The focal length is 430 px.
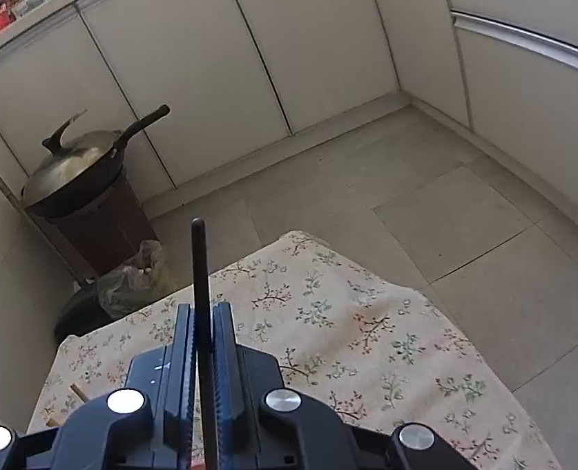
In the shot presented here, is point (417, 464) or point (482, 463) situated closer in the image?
point (417, 464)

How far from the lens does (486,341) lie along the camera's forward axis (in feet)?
2.29

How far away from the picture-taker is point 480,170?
1044 mm

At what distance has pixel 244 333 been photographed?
1.770 feet

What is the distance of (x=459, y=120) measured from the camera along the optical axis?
3.494ft

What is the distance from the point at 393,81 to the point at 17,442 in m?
1.42

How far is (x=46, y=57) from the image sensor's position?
0.95 m

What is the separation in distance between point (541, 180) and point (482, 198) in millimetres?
162

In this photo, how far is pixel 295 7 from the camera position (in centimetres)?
109.0

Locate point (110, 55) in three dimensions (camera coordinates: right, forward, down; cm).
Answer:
(-47.4, 101.2, -49.3)

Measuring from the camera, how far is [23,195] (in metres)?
0.95

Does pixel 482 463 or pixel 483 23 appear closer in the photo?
pixel 482 463

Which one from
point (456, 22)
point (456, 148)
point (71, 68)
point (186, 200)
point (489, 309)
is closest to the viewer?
point (489, 309)

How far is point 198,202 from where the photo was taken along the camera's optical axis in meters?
1.36

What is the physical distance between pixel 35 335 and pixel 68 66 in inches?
28.77

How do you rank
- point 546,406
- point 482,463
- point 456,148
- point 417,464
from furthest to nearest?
point 456,148 → point 546,406 → point 482,463 → point 417,464

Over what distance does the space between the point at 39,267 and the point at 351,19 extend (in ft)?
3.80

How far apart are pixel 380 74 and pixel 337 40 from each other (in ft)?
0.63

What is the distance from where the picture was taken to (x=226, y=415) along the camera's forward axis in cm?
8.3

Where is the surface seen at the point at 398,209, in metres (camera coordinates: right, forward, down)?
(0.277, 1.042, -0.060)

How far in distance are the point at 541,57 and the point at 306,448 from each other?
81.2 cm

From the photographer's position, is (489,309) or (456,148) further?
(456,148)

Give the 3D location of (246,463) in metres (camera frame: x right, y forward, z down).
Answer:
(-0.006, 0.072, 0.043)
